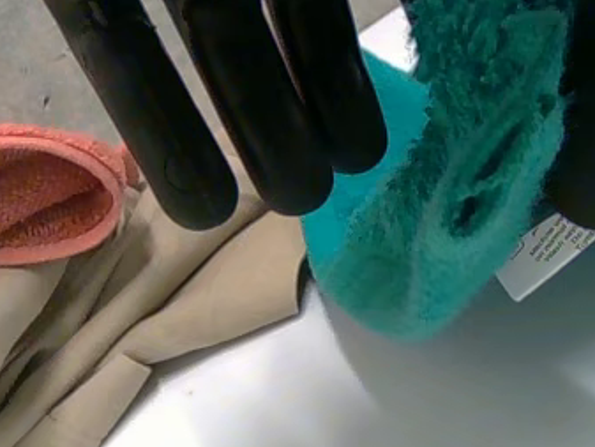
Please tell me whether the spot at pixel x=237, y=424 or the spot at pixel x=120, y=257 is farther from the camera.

the spot at pixel x=120, y=257

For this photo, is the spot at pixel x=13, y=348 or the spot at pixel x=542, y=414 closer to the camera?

the spot at pixel x=542, y=414

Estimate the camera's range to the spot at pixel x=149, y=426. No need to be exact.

260mm

